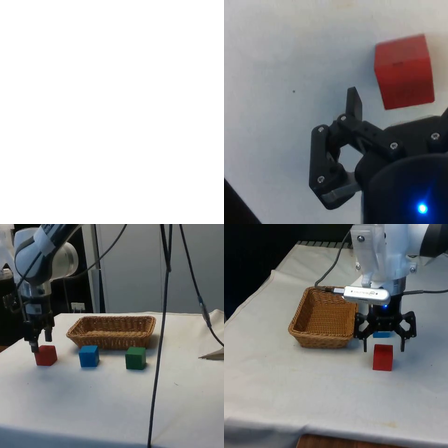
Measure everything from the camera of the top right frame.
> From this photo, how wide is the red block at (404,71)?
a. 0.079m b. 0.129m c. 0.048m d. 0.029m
c. 0.048m
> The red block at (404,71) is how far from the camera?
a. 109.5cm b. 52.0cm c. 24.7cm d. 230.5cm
c. 24.7cm
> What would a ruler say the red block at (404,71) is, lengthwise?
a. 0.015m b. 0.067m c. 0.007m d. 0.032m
b. 0.067m
